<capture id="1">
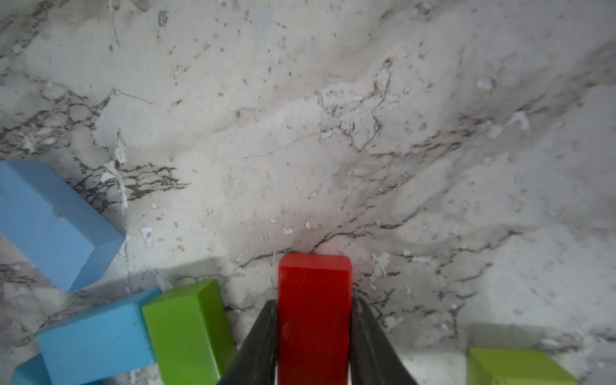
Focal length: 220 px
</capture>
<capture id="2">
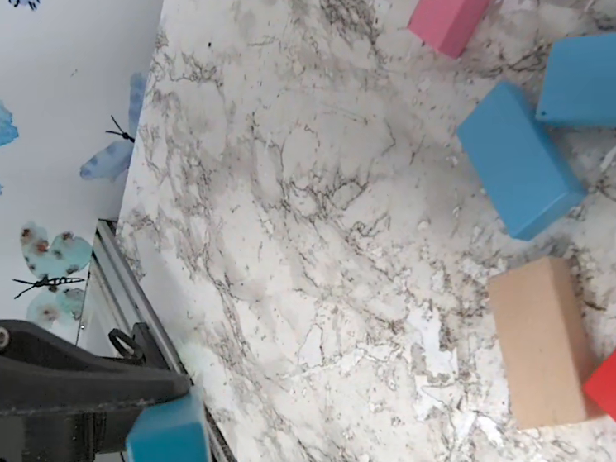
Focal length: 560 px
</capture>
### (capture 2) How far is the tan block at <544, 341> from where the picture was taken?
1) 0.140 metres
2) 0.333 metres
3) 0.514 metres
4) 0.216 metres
4

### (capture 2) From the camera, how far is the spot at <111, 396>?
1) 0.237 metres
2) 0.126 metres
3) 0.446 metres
2

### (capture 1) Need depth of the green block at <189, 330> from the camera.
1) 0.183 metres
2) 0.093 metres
2

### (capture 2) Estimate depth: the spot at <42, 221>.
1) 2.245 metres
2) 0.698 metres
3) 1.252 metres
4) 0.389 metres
2

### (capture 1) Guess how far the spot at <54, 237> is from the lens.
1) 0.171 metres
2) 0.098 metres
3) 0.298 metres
2

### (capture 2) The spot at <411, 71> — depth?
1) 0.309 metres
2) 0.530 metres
1

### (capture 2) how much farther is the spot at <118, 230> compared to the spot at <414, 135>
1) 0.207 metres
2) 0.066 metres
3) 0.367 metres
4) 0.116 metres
3

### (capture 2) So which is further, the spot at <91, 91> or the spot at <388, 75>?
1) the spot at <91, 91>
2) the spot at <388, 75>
1

